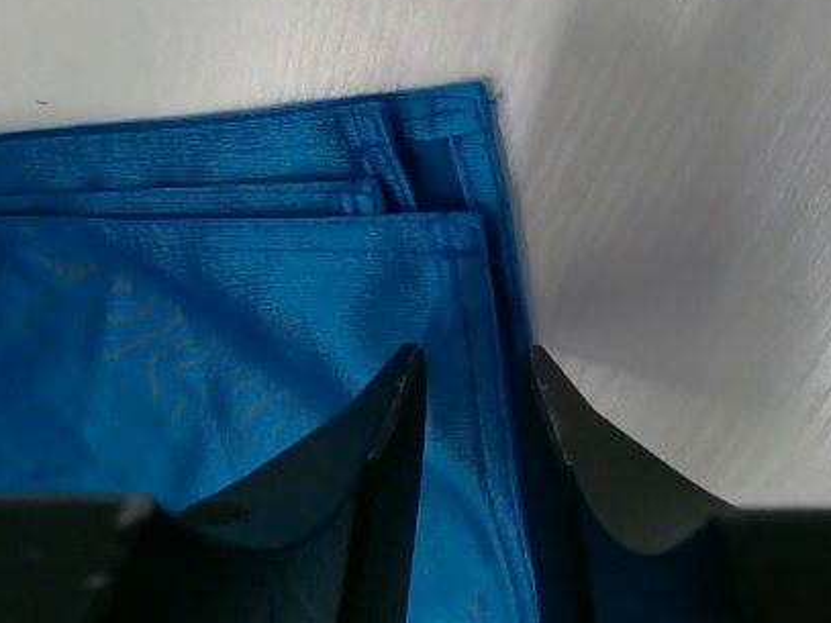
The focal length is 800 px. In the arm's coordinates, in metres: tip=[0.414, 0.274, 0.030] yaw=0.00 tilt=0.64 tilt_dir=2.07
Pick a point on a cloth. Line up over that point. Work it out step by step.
Cloth: pixel (115, 305)
Going straight down, the gripper lands at: (483, 341)
Offset right in the picture ≈ -0.094 m
Offset up in the picture ≈ -0.007 m (measured in the arm's xy plane; from this camera angle, the point appears above the landing spot)
Picture right, in the arm's axes = (cos(yaw), sin(yaw)) = (cos(0.00), sin(0.00)) = (1.000, 0.000)
Picture up, in the arm's axes = (-sin(yaw), cos(yaw)) = (0.000, 1.000)
Move = offset right × picture right + offset up × picture up = -0.094 × (1.000, 0.000) + (-0.007) × (0.000, 1.000) = (-0.094, -0.007) m
New position = tip + move = (0.414, 0.274) + (-0.094, -0.007) = (0.320, 0.267) m
Length of the move = √((-0.094)² + (-0.007)²) = 0.094 m
Lined up before the move (within 0.02 m)? 0.094 ≥ 0.02, so no
